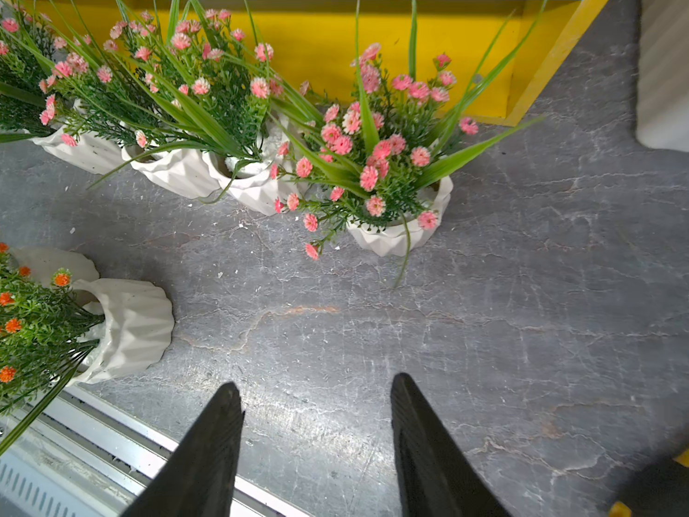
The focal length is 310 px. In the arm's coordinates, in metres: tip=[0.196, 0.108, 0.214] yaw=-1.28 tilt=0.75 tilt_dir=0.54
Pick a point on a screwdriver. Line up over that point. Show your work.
Screwdriver: at (679, 487)
Where the gripper would land: (361, 349)
Gap right in the picture ~ 0.205 m
Gap up in the picture ~ -0.073 m
Picture right, in the arm's axes = (cos(yaw), sin(yaw)) = (cos(-1.28), sin(-1.28)) = (0.287, -0.958)
Picture up, in the arm's axes = (-sin(yaw), cos(yaw)) = (0.958, 0.287)
Move = gap right * picture right + gap up * picture up = 0.205 * (0.287, -0.958) + (-0.073) * (0.958, 0.287) = (-0.011, -0.217) m
Target = tip + move = (0.196, 0.108) + (-0.011, -0.217) = (0.185, -0.109) m
Distance to move = sqrt((-0.011)**2 + (-0.217)**2) = 0.217 m
Lined up before moving (within 0.02 m)? 0.217 >= 0.02, so no
